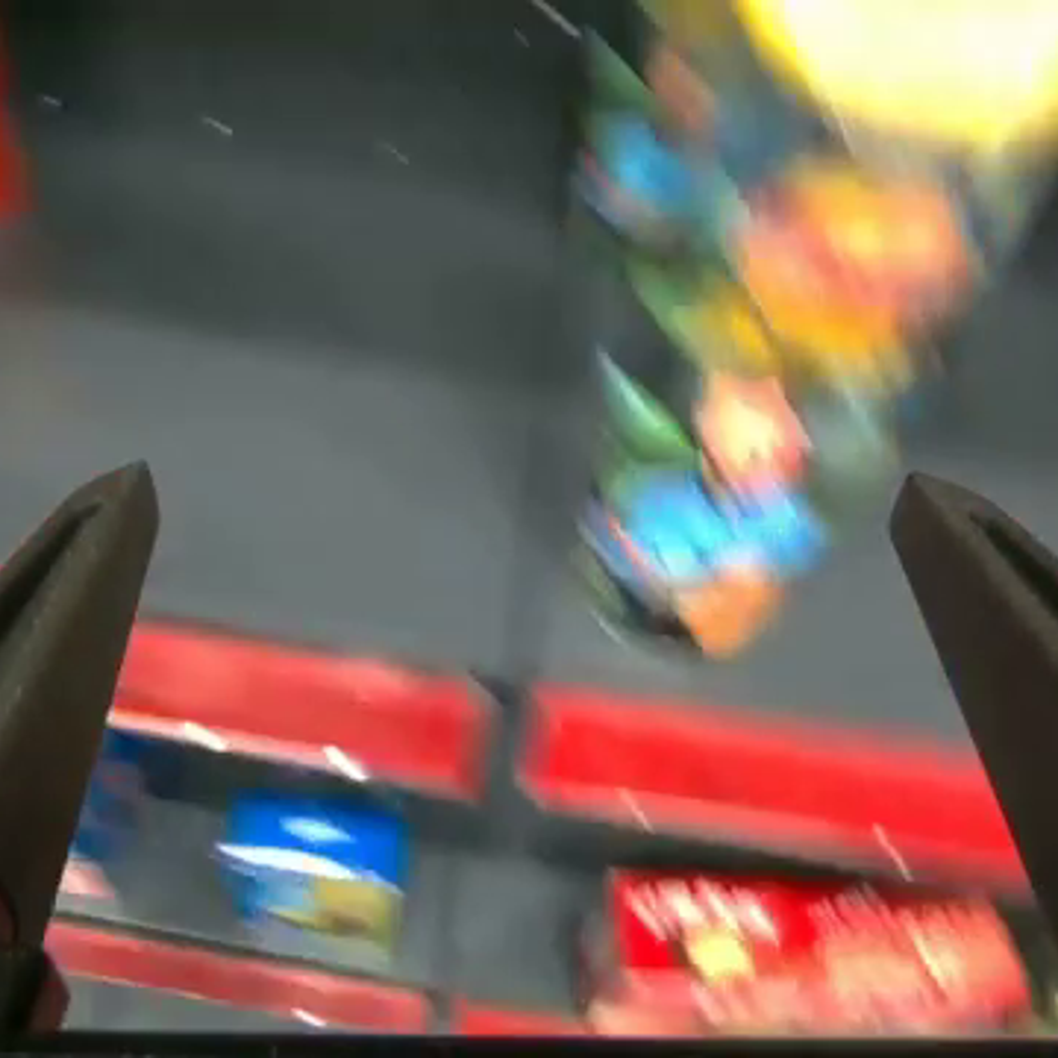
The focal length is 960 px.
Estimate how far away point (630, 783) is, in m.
0.314
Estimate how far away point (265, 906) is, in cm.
59.6
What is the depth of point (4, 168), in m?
0.470
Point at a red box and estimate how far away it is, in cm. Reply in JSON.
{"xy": [724, 953], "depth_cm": 54.2}
